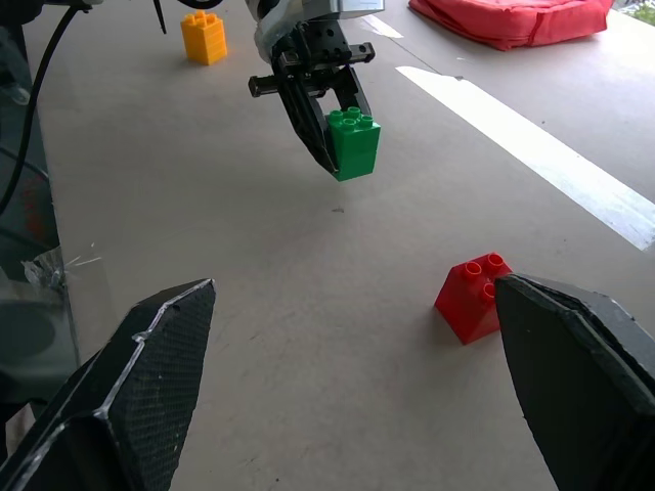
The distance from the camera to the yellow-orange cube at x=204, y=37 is 0.399 meters.
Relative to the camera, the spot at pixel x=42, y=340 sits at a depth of 0.347 meters.
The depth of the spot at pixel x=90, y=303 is 0.230 meters.
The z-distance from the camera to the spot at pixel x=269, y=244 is 0.263 meters.
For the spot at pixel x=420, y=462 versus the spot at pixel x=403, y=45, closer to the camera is the spot at pixel x=420, y=462.
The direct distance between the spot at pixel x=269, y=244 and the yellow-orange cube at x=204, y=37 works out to 0.263 meters.
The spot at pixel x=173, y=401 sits 0.075 meters from the camera.
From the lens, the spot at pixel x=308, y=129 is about 0.275 meters away.
